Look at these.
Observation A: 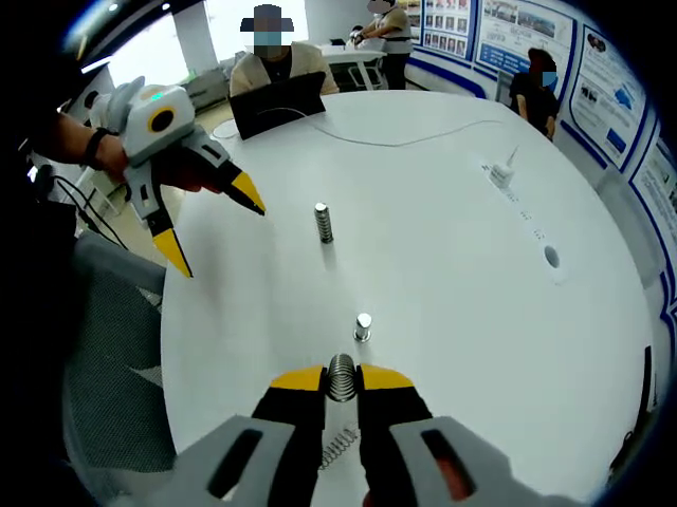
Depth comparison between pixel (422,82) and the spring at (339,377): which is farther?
pixel (422,82)
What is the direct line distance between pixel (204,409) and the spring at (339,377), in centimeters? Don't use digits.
twenty centimetres
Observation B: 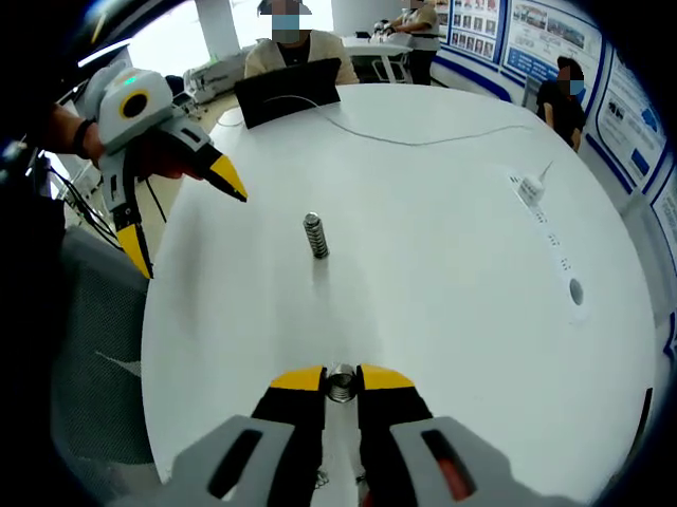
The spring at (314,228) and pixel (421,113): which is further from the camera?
pixel (421,113)
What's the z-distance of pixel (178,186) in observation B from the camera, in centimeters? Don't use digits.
one hundred fifty-seven centimetres
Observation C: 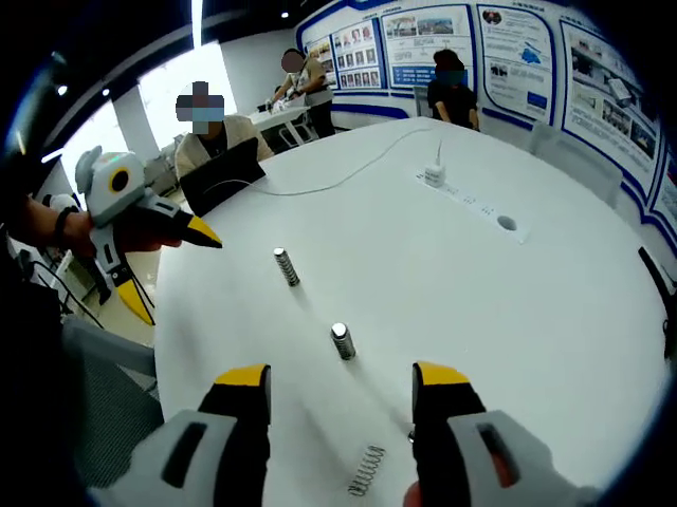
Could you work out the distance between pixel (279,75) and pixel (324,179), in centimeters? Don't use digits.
four hundred sixty-seven centimetres
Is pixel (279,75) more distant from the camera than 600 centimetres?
no
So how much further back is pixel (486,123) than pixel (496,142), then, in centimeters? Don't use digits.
eighty-two centimetres
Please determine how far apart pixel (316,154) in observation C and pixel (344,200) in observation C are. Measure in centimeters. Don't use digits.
thirty centimetres
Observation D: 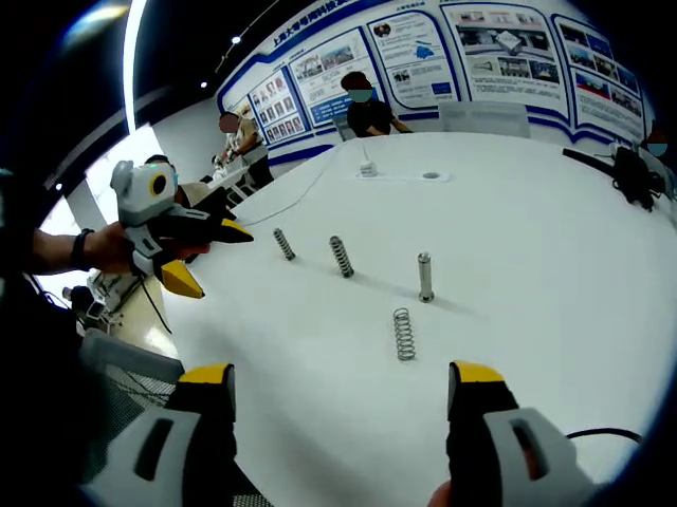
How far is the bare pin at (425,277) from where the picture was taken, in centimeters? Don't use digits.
twenty centimetres
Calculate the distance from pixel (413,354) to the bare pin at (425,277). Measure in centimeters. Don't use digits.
seven centimetres
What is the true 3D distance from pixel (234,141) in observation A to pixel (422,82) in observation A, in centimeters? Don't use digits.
three hundred forty-two centimetres
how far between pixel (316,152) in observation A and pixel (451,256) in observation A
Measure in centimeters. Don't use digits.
twenty-nine centimetres
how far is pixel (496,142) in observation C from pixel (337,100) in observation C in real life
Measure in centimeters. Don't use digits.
three hundred thirty-five centimetres
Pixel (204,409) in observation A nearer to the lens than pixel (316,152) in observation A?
yes
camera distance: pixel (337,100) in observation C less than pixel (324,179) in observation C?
no
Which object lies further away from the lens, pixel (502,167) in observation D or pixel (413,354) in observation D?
pixel (502,167) in observation D
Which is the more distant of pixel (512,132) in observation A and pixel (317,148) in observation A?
pixel (512,132) in observation A
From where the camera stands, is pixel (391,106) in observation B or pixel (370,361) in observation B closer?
pixel (370,361) in observation B
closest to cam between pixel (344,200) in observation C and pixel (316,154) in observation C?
pixel (344,200) in observation C
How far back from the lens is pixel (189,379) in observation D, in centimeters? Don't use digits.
eight centimetres
